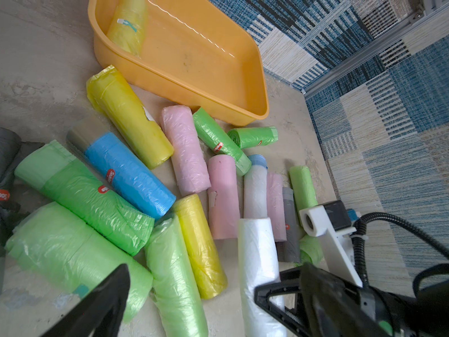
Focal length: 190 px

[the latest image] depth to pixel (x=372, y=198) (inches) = 25
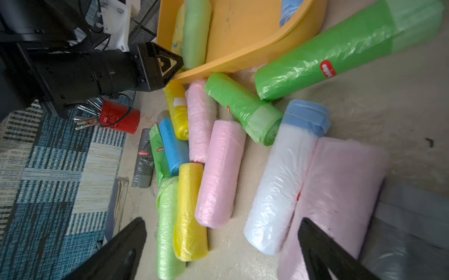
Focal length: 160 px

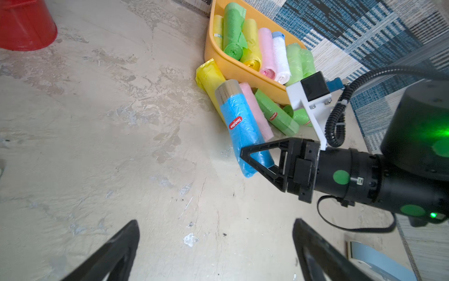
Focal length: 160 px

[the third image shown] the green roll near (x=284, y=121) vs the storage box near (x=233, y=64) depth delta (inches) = 2
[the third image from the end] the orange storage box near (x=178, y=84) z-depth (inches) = 11
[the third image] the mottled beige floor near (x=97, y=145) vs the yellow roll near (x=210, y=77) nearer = mottled beige floor
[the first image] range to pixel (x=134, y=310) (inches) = 8
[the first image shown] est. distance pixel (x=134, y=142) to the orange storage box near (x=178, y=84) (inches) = 4
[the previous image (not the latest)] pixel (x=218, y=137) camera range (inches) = 9
